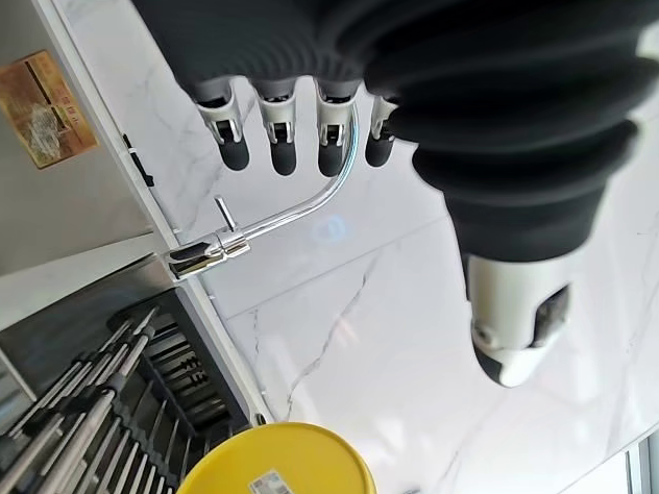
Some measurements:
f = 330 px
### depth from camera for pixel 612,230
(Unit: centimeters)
Pixel 612,230 sits about 72.3 cm away.

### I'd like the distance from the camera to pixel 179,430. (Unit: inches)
I'd say 14.9 in.

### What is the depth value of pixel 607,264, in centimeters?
Approximately 72.6 cm.

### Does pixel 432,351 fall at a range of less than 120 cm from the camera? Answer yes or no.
yes

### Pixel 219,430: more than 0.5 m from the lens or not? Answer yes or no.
no

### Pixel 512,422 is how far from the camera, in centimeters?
It's 70.6 cm away.

